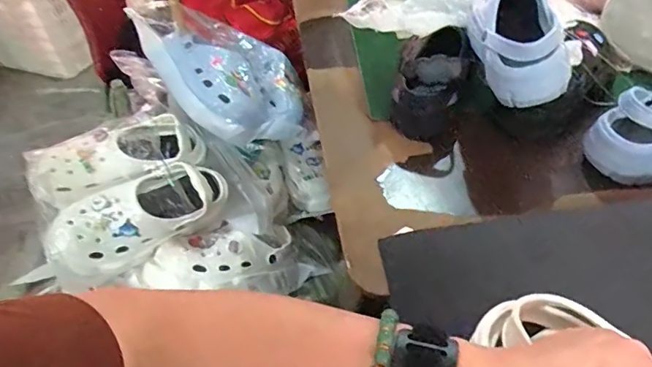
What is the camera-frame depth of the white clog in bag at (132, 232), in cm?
76.1
